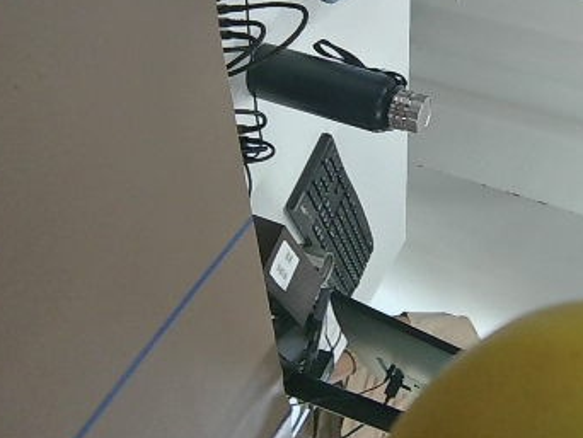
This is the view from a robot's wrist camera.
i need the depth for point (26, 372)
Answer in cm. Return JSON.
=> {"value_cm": 63}
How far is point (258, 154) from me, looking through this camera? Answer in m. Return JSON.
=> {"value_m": 0.93}
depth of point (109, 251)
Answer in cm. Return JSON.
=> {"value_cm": 67}
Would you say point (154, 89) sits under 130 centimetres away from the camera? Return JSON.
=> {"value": true}
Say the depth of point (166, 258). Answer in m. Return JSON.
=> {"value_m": 0.75}
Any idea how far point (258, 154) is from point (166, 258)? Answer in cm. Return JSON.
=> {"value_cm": 22}
